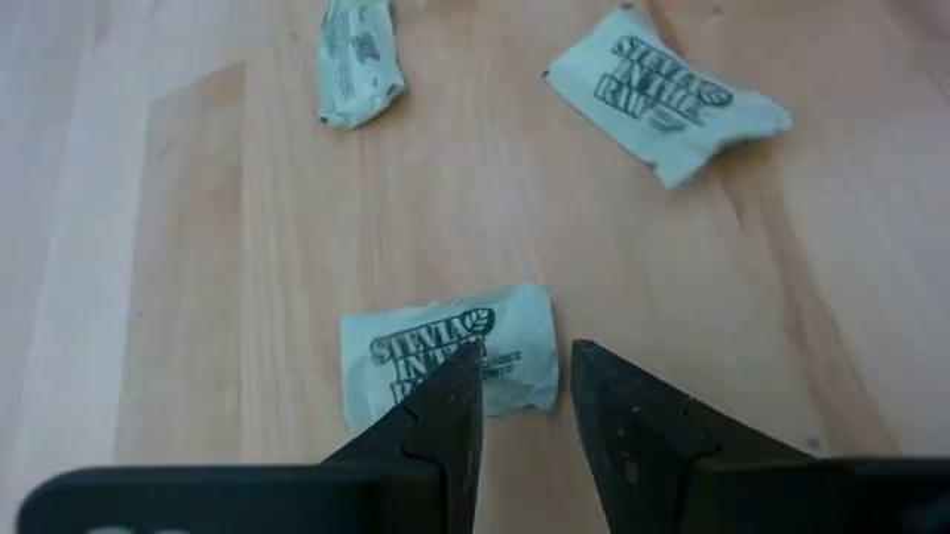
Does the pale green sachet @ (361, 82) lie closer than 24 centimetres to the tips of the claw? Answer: Yes.
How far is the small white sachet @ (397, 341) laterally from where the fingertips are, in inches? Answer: Left by 1.2 inches.
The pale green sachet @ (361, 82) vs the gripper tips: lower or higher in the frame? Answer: Higher.
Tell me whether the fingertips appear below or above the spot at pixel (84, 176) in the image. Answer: Below.
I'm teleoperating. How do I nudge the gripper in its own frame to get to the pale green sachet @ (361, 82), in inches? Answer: Left by 1.9 inches / up by 2.4 inches / forward by 2.7 inches.
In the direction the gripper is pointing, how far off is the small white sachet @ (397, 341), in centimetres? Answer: 1.5 centimetres.
